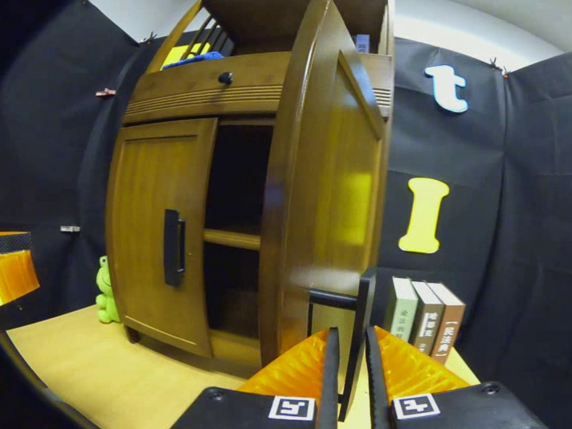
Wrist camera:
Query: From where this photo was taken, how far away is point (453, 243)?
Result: It's roughly 32.1 inches from the lens.
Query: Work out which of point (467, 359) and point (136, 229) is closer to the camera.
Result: Point (136, 229), by the look of it.
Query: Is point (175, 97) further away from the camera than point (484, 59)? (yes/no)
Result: no
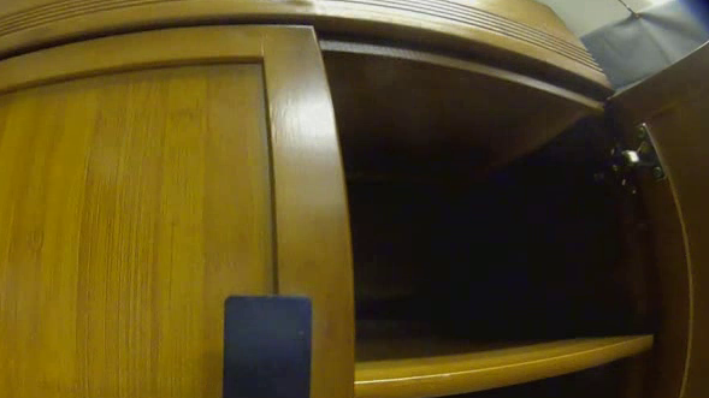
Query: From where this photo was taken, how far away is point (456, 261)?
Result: It's roughly 22.5 inches from the lens.
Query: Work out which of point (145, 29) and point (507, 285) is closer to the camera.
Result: Point (145, 29), by the look of it.
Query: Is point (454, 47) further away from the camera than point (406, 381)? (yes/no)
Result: yes
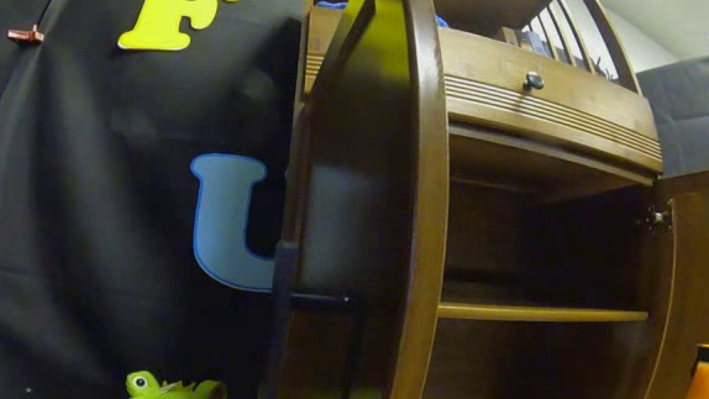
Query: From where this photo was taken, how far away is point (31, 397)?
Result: It's roughly 21.6 inches from the lens.
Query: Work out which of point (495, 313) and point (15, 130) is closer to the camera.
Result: Point (495, 313), by the look of it.
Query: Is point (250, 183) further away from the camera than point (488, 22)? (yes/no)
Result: no
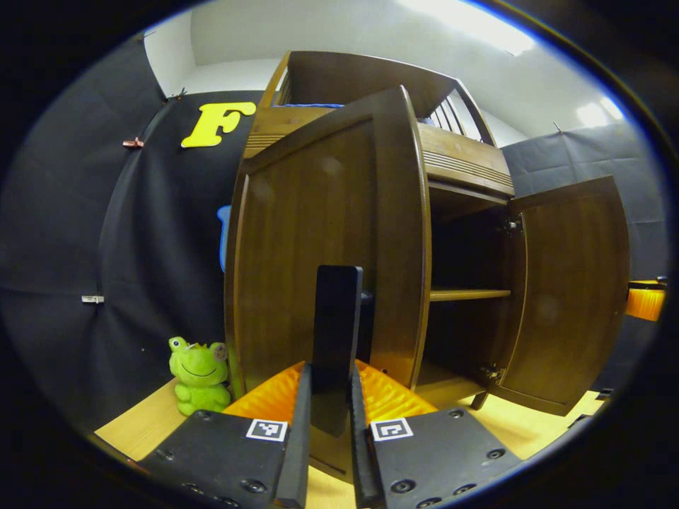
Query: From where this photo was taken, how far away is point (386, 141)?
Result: It's roughly 6.0 inches from the lens.
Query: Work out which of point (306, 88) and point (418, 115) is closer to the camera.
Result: Point (306, 88), by the look of it.
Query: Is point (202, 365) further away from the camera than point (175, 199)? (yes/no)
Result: no
